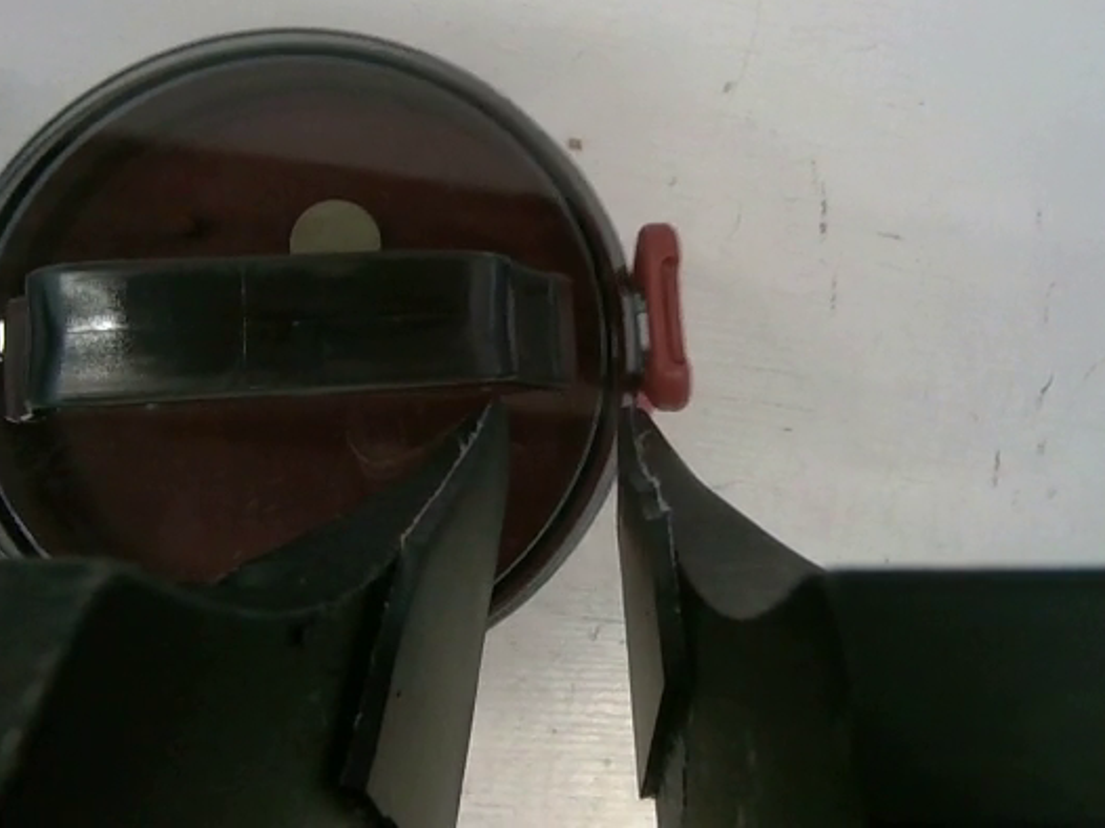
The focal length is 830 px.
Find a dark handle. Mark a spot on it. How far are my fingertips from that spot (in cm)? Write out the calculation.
Where the fingertips would meet: at (560, 427), depth: about 14.9 cm
Dark handle: at (280, 324), depth: about 14.0 cm
Ahead = object depth - fingertip depth = 14.0 - 14.9 = -0.9 cm
Right of the fingertips: about -4.7 cm
Down from the fingertips: about -1.8 cm
Total distance = sqrt(ahead^2 + right^2 + down^2) = sqrt((-0.9)^2 + (-4.7)^2 + (-1.8)^2) = 5.1 cm
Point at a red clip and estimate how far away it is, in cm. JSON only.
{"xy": [658, 314], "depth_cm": 16.5}
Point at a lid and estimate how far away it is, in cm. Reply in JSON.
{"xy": [196, 482], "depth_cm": 16.7}
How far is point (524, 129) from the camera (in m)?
0.18
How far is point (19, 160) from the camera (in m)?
0.17
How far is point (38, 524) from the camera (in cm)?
16.3
